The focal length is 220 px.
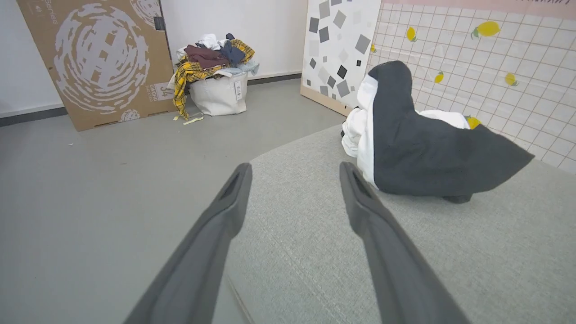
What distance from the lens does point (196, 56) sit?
1.134 metres

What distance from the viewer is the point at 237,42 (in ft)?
4.000

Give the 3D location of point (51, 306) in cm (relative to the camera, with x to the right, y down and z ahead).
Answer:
(-58.5, 37.7, 50.9)

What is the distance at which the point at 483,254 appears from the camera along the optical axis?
0.224m

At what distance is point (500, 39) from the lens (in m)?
0.712

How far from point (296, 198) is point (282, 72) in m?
1.850

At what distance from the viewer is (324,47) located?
1347 mm

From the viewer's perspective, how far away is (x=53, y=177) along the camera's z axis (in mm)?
881

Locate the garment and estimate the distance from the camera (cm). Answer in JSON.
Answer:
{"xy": [418, 144], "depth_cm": 22.5}

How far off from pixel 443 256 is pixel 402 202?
3.06 inches

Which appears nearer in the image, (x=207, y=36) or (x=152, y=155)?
(x=152, y=155)

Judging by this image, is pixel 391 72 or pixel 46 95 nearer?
pixel 391 72

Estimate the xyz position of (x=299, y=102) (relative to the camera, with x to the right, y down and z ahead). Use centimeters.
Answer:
(8.5, -37.4, 158.6)

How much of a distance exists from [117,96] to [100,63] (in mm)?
179

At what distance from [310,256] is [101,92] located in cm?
141.9

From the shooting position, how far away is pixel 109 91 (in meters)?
1.156

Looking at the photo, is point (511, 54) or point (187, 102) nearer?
point (511, 54)

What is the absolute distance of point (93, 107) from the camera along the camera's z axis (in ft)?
3.792

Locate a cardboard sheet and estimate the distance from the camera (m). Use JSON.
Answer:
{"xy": [95, 58], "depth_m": 1.045}
